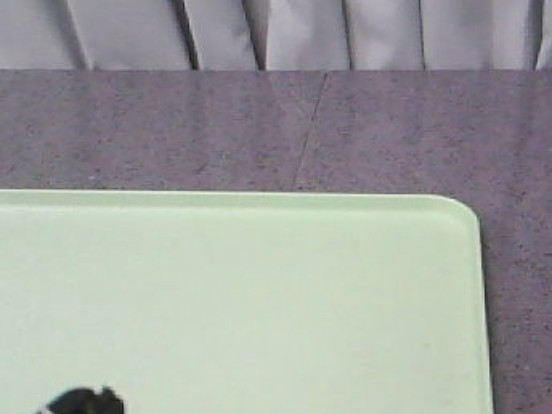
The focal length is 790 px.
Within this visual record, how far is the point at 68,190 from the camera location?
1.974ft

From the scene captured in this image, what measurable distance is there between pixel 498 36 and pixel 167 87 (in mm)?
307

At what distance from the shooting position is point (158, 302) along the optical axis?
1.550 feet

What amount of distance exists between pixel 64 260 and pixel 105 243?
0.089ft

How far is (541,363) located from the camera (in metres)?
0.408

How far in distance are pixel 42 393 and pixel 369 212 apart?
234 millimetres

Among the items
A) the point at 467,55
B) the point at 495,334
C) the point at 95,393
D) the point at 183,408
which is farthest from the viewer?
the point at 467,55

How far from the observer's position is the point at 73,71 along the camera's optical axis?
0.794 m

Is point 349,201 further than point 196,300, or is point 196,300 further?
point 349,201

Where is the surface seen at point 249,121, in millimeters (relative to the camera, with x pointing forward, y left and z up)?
(676, 22, 73)

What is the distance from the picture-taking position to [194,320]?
45.6 cm

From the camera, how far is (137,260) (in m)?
0.508

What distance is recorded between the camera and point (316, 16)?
0.725 m

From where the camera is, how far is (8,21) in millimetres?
786

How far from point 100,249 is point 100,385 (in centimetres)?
12.5

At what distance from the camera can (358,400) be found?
0.396 meters

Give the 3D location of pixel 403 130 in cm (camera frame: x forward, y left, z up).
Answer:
(63.6, -10.3, 6.2)

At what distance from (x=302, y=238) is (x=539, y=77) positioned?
31.7 cm

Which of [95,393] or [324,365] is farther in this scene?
[324,365]

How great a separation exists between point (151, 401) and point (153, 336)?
4.8 cm

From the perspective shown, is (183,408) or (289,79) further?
(289,79)

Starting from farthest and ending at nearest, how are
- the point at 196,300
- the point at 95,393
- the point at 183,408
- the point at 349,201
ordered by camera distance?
the point at 349,201
the point at 196,300
the point at 183,408
the point at 95,393

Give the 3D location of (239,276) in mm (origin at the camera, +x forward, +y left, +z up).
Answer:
(486, 22, -43)
